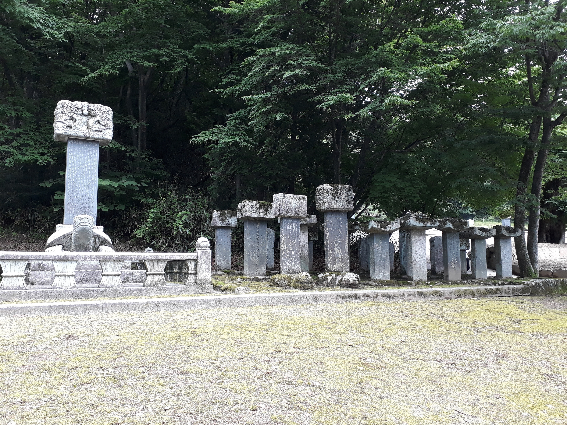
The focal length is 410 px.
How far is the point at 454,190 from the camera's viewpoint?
1220 centimetres

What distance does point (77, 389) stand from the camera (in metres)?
2.59

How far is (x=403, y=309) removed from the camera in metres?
5.71

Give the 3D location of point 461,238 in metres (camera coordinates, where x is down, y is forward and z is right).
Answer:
(0.71, 11.12, 4.77)

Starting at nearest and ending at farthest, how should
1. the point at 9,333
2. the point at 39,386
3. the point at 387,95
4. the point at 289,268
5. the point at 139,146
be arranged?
the point at 39,386
the point at 9,333
the point at 289,268
the point at 387,95
the point at 139,146

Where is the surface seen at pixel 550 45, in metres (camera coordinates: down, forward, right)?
(-3.73, 9.25, 5.95)

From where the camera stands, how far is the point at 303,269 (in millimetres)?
10125

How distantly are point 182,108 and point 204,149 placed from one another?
2257 millimetres

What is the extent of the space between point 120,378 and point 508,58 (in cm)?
1129

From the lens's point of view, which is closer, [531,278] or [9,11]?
[531,278]

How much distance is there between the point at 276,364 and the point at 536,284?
6.60 metres

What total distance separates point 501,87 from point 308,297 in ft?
28.1

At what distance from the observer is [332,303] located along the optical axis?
238 inches

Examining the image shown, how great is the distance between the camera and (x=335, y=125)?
42.9ft

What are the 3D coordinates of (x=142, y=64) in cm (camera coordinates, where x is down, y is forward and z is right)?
(-473, 1327, -452)

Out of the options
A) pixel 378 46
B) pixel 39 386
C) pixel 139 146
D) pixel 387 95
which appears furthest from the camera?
pixel 139 146

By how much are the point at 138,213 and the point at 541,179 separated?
12000 millimetres

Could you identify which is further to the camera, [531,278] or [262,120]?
[262,120]

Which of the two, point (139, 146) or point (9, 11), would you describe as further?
point (139, 146)

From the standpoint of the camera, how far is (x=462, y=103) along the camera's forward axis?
36.9 ft

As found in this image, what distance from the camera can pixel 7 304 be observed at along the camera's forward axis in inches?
187

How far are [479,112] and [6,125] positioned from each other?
1364cm

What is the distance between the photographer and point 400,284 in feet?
26.8
